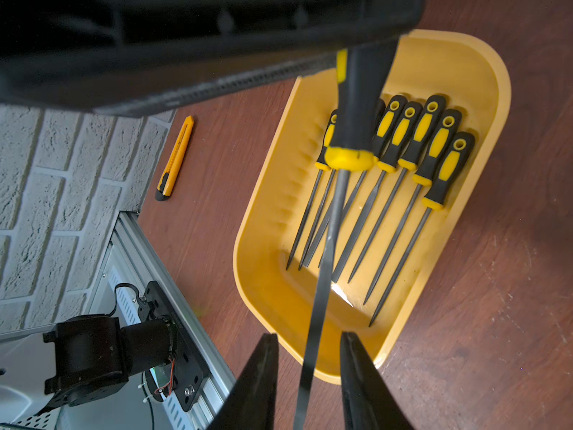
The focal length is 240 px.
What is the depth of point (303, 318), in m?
0.23
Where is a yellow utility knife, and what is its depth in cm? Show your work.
Position in the image: (175, 157)
Edge pixels: (160, 200), (191, 116)
Size in the image = sqrt((191 - 160)**2 + (200 - 116)**2) = 90 px
Real size ~ 15.2 cm
Distance from the camera = focal length * real size / size in the image = 240 * 15.2 / 90 = 40.5 cm
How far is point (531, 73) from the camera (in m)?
0.18
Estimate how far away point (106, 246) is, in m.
0.56
